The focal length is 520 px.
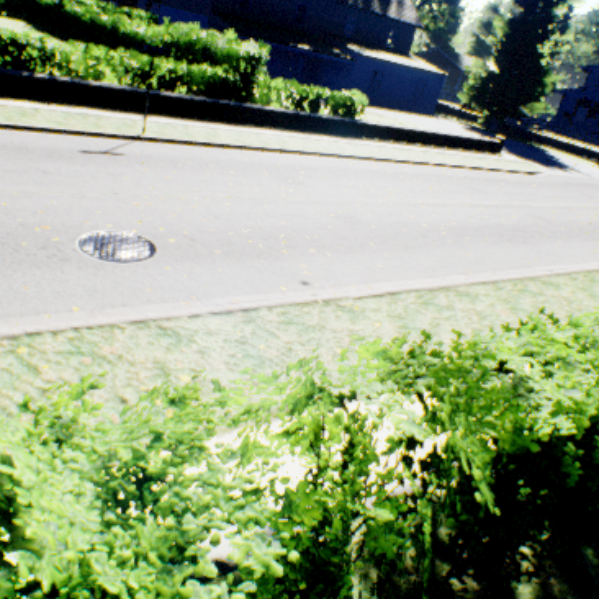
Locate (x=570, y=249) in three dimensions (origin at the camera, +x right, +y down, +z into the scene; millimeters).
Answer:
(7195, -1399, 13899)

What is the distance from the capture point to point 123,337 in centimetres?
580

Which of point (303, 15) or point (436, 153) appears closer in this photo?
point (436, 153)

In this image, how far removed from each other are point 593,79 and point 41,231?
7361cm

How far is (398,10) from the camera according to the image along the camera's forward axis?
44.0 meters

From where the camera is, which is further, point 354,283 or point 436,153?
point 436,153

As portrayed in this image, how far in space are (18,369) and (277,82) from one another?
17450 mm

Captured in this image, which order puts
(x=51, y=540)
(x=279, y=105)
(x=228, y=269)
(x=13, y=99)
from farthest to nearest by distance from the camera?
1. (x=279, y=105)
2. (x=13, y=99)
3. (x=228, y=269)
4. (x=51, y=540)

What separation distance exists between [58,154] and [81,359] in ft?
25.1

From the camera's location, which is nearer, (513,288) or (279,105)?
(513,288)

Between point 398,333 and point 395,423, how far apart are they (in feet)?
14.7

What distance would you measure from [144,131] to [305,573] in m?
13.8

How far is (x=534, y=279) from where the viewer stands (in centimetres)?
1073

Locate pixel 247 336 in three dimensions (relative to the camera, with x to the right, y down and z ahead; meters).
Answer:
(-0.62, 0.40, 6.41)

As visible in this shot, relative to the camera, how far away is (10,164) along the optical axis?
997 centimetres

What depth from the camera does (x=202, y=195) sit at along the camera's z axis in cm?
1093

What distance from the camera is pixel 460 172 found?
68.4ft

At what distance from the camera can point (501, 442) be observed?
3.12 m

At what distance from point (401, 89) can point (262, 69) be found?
25.0 metres

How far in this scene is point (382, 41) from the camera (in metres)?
44.0

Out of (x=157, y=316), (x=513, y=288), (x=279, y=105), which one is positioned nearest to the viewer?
(x=157, y=316)

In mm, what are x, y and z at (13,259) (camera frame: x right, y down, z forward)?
(-3792, -567, 6912)

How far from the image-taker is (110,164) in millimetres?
11396
